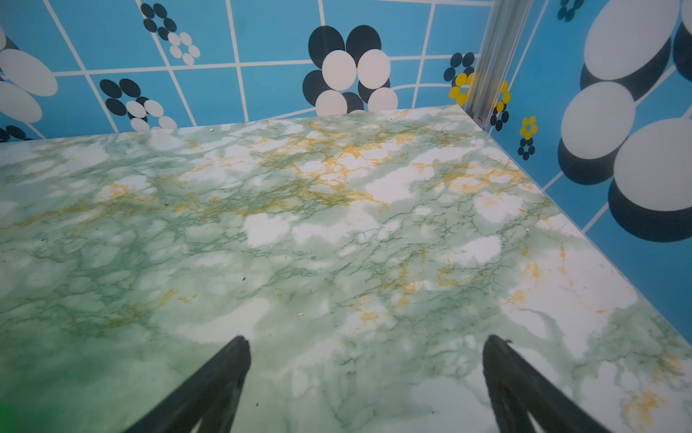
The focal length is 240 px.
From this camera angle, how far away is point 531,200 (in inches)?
10.52

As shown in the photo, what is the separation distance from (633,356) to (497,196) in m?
0.156

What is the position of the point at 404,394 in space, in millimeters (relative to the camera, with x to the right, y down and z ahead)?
(24, 107, 150)

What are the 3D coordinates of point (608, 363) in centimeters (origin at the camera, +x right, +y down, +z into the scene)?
(16.4, 9.9, 16.3)

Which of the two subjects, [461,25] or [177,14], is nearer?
[177,14]

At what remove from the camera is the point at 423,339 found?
17.1cm

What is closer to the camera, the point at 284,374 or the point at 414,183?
the point at 284,374

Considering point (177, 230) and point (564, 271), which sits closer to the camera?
point (564, 271)

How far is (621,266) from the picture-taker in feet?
0.853

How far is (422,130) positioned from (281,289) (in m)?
0.287

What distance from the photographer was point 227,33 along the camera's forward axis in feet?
1.096

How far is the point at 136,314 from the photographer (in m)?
0.182

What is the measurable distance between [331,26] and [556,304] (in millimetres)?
406

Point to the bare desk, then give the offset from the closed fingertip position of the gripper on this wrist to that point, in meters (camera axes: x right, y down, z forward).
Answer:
(337,224), offset (-0.026, -0.036, 0.148)

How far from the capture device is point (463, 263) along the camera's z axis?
0.701ft

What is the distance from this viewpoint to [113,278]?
20.3cm

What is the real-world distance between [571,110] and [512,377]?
34.7 centimetres

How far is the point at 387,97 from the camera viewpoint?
0.425 m
